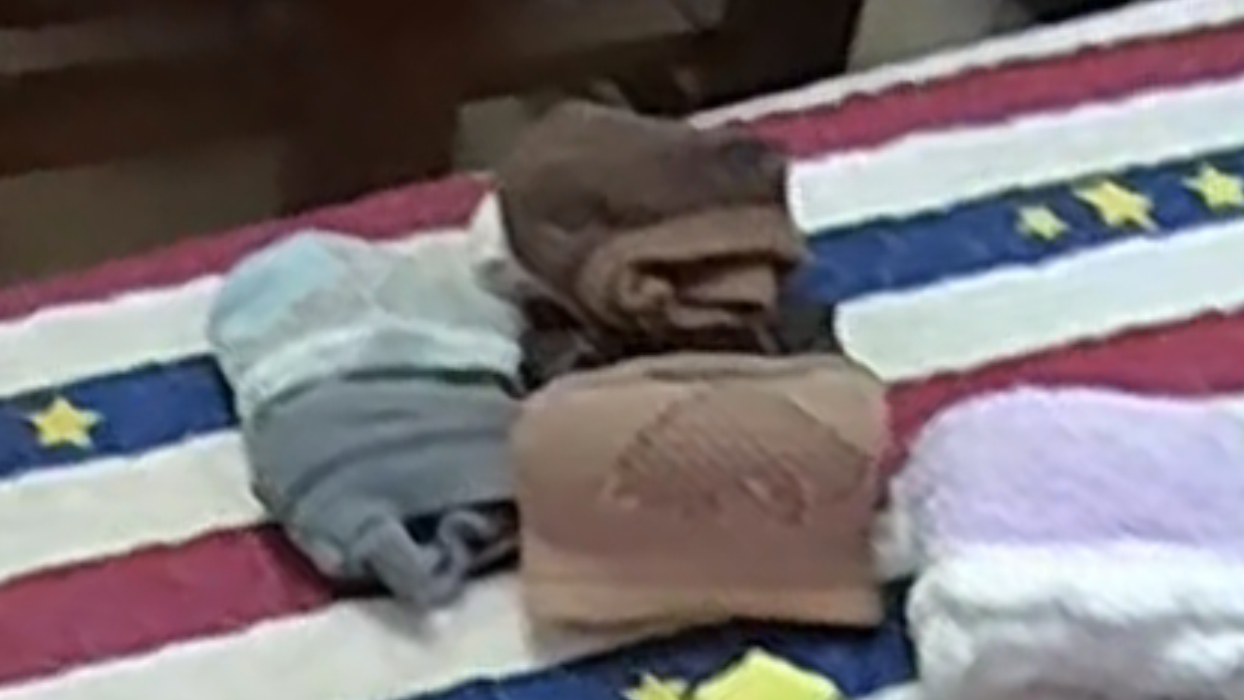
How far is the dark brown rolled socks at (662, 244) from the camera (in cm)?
66.4
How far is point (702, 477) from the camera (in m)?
0.601
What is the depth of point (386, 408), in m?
0.651
